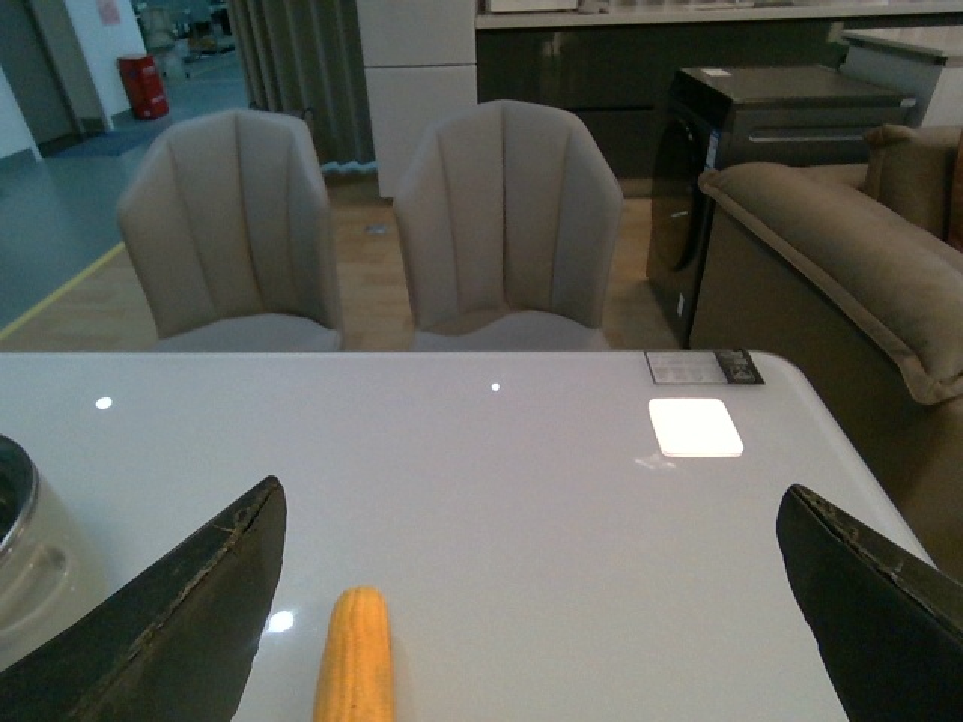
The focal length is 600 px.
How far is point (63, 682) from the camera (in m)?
0.059
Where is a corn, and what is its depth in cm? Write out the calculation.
Pixel: (355, 683)
Edges: (324, 654), (390, 654)
Span in pixels = 390 − 324 = 66 px
Real span ≈ 4.4 cm
Depth = focal length × real span ÷ span in pixels = 600 × 4.4 ÷ 66 = 40.0 cm
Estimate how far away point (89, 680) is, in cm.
5.9
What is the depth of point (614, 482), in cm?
60.8
